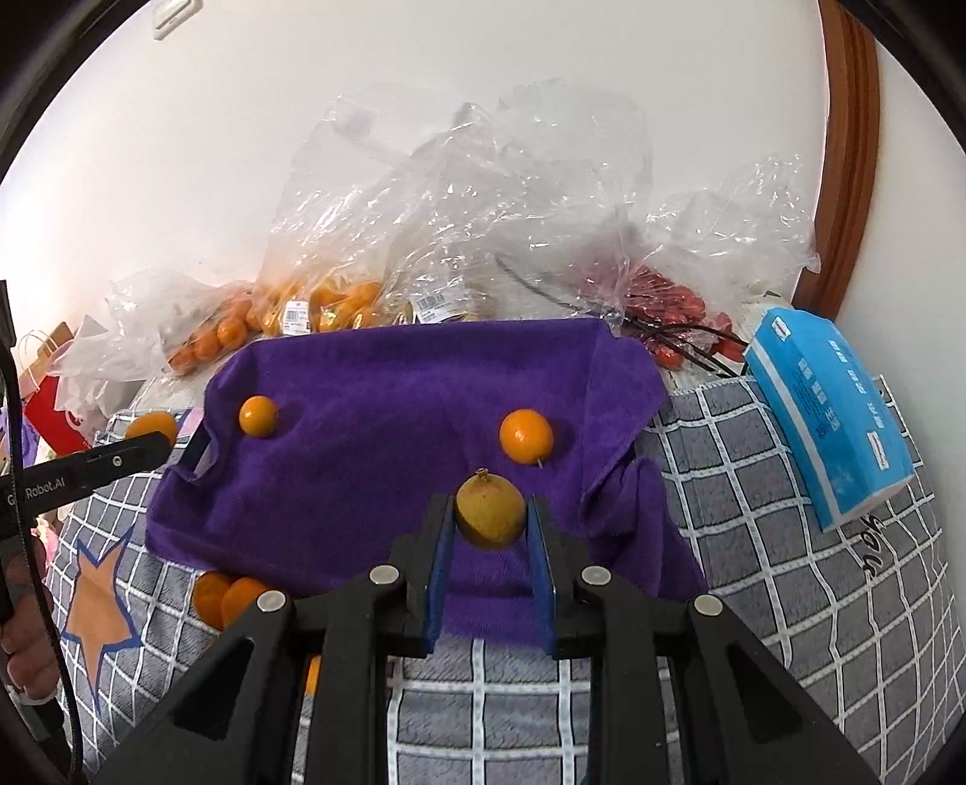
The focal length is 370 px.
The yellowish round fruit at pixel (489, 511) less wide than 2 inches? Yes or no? yes
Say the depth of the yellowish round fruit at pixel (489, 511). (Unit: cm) I'd say 11 centimetres.
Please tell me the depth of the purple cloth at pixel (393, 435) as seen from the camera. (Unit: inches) Roughly 10 inches from the viewpoint.
